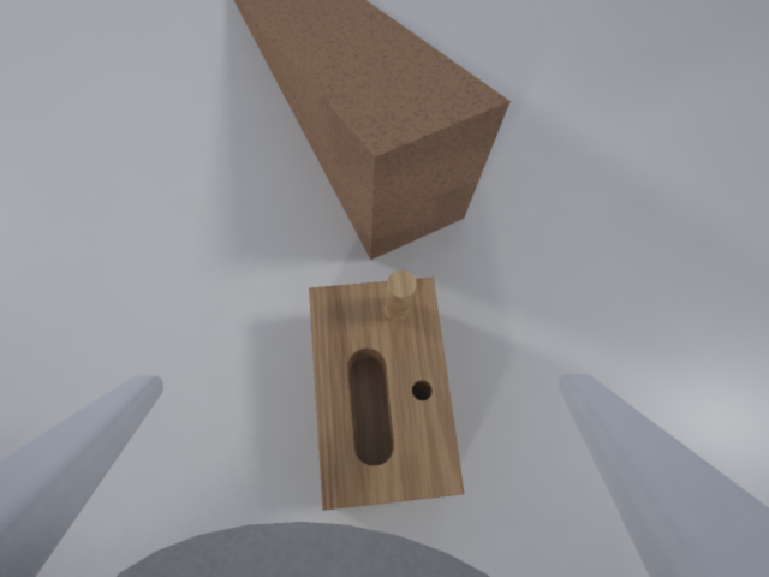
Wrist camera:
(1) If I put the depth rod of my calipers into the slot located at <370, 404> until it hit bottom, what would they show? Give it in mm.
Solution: 17
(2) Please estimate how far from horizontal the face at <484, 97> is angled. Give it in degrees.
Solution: 25
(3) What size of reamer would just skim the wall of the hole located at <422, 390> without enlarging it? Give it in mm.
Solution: 7
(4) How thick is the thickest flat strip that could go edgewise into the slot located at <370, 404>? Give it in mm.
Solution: 14
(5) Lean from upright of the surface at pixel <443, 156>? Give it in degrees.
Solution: 0
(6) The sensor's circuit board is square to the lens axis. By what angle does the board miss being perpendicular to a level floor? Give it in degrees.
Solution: 71
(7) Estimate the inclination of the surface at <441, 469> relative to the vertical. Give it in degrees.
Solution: 90
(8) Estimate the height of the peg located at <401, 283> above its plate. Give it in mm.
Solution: 28
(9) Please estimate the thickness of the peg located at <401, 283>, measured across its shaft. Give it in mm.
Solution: 9
